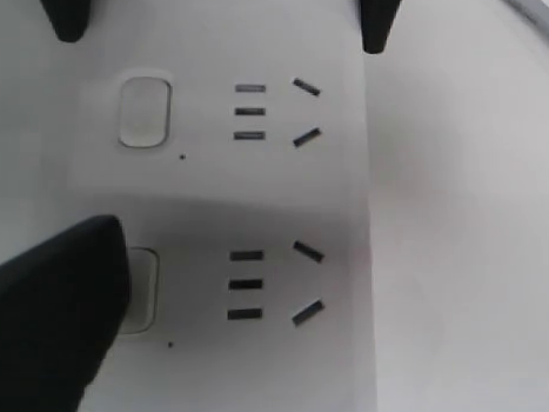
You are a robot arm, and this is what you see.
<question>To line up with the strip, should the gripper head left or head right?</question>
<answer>Left</answer>
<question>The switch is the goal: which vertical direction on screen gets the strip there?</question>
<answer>Down</answer>
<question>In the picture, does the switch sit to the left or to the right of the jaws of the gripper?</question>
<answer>Left</answer>
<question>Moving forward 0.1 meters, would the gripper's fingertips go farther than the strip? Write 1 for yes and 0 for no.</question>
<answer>1</answer>
